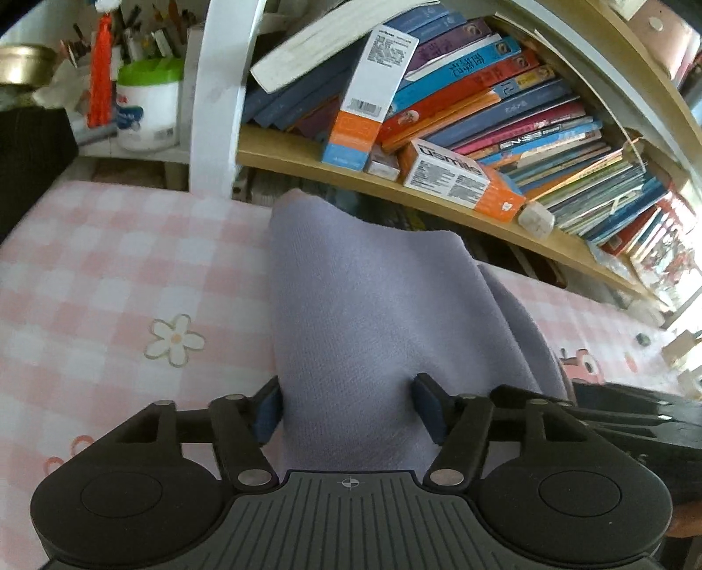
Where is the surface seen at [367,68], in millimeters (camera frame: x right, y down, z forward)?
(12, -196, 223)

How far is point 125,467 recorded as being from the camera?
5.2cm

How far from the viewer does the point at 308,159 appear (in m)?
0.292

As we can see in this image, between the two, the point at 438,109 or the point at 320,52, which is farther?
the point at 438,109

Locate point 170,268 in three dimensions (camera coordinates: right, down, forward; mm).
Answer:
(-132, -25, 211)

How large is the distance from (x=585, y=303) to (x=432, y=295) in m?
0.355

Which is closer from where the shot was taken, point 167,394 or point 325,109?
point 167,394

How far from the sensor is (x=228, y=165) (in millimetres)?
260

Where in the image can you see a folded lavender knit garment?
(363, 307)

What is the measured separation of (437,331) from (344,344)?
6.3 centimetres

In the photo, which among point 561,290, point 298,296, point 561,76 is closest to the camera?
point 298,296

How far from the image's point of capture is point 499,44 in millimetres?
237

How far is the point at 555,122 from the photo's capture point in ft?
0.956

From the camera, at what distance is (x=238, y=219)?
267 millimetres

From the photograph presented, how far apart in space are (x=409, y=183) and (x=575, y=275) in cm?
46.0

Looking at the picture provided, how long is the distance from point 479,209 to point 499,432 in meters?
0.303

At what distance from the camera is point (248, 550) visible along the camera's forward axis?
3.9 cm

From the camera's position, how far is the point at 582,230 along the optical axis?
42.6cm

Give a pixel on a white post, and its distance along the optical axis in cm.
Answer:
(219,88), 20.1 cm
